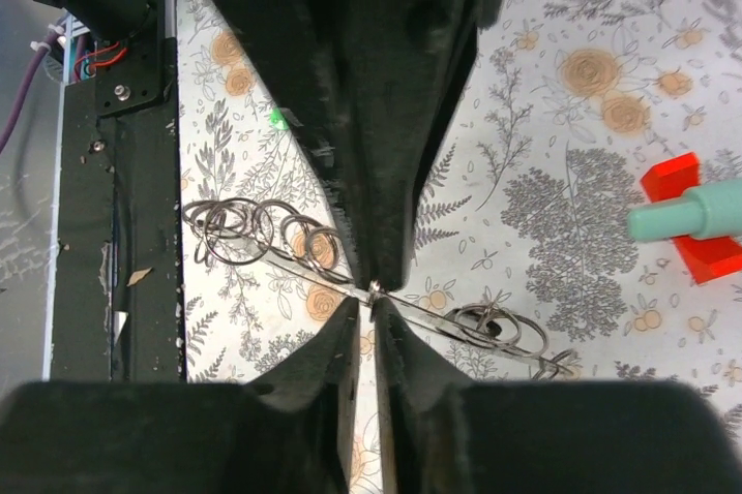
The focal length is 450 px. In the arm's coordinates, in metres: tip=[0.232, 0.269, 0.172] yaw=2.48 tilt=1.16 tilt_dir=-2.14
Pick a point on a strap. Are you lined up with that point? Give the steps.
Strap: at (246, 225)
Where the gripper would land, going straight down: (422, 341)
Gap right in the image ≈ -0.137 m
Gap up in the image ≈ 0.095 m
Image right, in the arm's axes = (cos(yaw), sin(yaw)) = (cos(2.48), sin(2.48)) = (-0.789, 0.614)
Image up, in the arm's axes = (-sin(yaw), cos(yaw)) = (-0.614, -0.789)
Move = gap right × image right + gap up × image up = -0.137 × (-0.789, 0.614) + 0.095 × (-0.614, -0.789) = (0.050, -0.159) m
Target = tip + move = (0.232, 0.269) + (0.050, -0.159) = (0.282, 0.110) m
Length of the move = √(0.050² + (-0.159)²) = 0.167 m
Lined up (within 0.02 m)? 0.167 ≥ 0.02, so no
